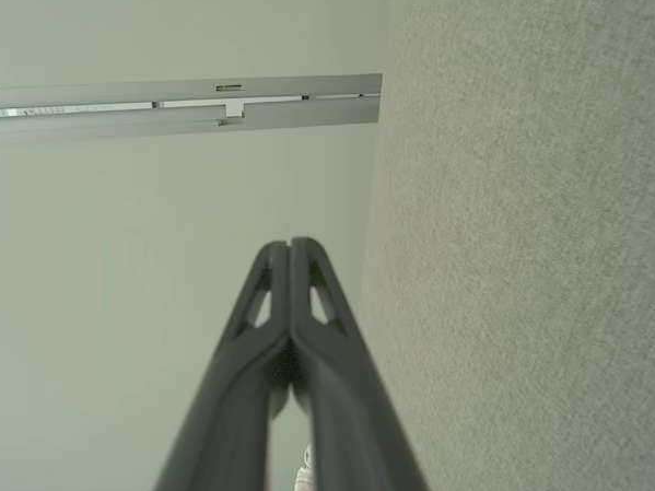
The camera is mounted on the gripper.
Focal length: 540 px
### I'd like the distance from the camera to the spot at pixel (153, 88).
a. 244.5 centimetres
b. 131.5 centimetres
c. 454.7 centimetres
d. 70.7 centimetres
d.

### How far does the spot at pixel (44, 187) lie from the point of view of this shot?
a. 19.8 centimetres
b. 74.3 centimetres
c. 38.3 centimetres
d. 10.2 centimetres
b.

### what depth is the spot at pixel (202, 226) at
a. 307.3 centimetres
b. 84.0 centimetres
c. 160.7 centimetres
b.

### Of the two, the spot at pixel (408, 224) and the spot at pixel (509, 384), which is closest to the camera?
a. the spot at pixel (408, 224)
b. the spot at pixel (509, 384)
b.

